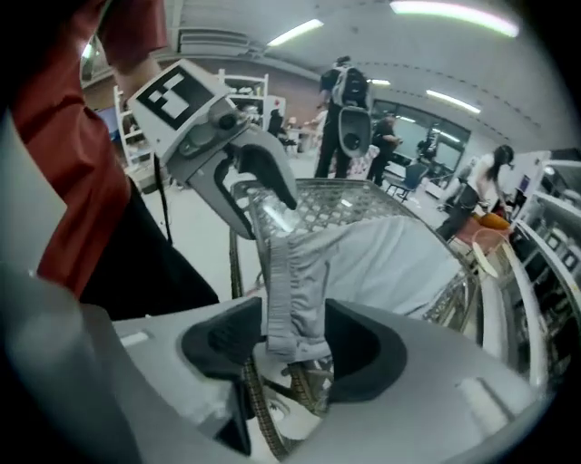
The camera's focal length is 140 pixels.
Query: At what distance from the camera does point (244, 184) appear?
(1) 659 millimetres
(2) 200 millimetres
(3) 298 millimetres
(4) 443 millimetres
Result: (4)
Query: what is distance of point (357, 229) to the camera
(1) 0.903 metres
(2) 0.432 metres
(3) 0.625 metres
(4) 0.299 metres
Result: (4)
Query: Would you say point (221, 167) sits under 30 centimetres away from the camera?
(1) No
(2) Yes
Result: (2)
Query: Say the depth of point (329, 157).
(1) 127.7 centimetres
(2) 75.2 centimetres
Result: (1)
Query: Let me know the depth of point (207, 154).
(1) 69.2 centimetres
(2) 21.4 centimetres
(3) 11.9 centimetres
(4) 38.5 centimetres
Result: (3)
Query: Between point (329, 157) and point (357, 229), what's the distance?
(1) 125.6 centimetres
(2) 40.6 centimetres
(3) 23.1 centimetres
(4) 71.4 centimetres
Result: (1)
